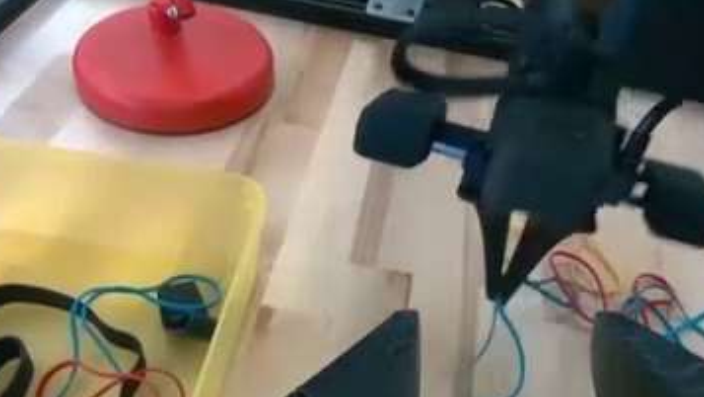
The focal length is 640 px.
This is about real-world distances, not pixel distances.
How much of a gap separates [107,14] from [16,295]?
31.3cm

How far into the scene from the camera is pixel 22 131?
19.20 inches

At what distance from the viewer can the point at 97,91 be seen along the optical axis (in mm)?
495

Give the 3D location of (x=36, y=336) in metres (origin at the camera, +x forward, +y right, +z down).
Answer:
(0.367, -0.167, 0.075)

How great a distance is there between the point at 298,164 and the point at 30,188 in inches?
6.65

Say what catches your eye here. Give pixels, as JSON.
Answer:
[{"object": "band", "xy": [493, 350]}]

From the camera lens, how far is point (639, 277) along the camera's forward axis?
16.71 inches

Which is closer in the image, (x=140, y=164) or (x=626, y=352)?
(x=626, y=352)

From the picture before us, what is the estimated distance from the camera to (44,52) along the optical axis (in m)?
0.556

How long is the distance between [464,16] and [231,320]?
0.368 meters

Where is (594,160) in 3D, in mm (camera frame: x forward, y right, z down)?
(250, 99, -16)

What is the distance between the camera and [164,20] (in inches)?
20.73

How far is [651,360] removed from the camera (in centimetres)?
7.9

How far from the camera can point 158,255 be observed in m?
0.413

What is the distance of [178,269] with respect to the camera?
406 millimetres

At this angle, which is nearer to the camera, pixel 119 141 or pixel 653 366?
pixel 653 366

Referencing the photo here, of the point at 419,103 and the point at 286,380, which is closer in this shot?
the point at 419,103

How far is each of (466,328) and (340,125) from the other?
20.7 centimetres
